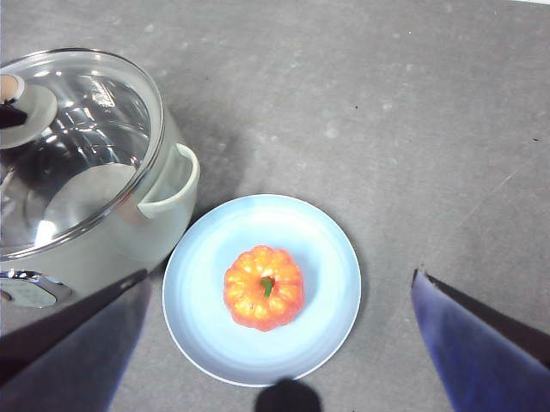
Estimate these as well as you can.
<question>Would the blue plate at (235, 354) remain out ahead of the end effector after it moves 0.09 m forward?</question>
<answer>Yes</answer>
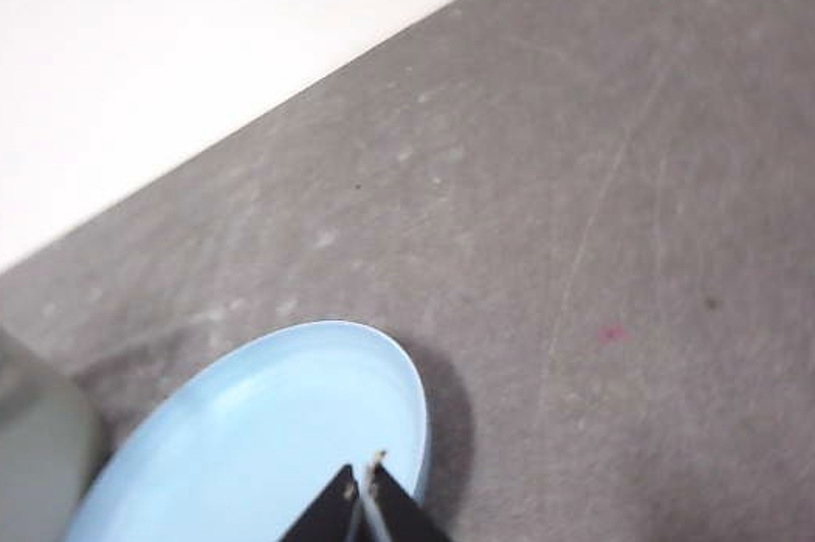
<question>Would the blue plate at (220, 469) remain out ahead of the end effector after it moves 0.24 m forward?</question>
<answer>No</answer>
